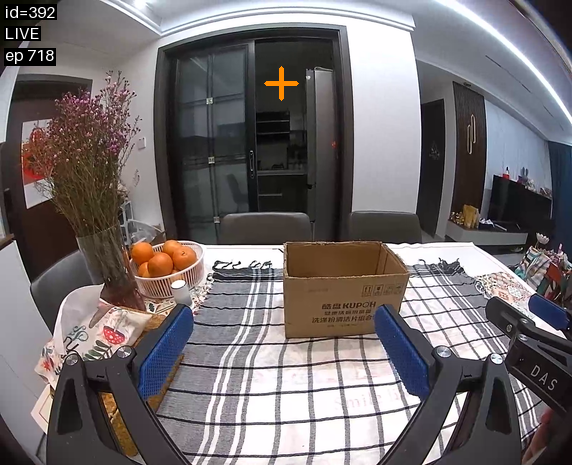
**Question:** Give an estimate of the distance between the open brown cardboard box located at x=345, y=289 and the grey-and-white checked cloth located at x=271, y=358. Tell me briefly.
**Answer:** Straight line: 19 cm.

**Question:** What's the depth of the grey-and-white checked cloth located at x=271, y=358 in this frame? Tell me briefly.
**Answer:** The depth is 37 cm.

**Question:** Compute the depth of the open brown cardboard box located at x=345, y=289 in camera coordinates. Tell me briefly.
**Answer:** Looks like 36 cm.

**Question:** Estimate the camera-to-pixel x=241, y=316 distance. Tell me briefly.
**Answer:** About 48 cm.

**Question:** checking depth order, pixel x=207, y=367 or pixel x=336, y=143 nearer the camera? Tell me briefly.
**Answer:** Pixel x=207, y=367 sits closer.

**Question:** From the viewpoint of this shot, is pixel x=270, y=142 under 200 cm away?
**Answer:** No.

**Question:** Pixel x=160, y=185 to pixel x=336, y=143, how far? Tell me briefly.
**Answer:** 149 cm

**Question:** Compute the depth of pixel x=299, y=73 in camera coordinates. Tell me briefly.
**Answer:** About 279 cm.

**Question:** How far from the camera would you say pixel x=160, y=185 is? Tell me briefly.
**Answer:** It's roughly 159 cm from the lens.

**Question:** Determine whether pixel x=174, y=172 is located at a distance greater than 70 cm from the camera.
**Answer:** Yes.

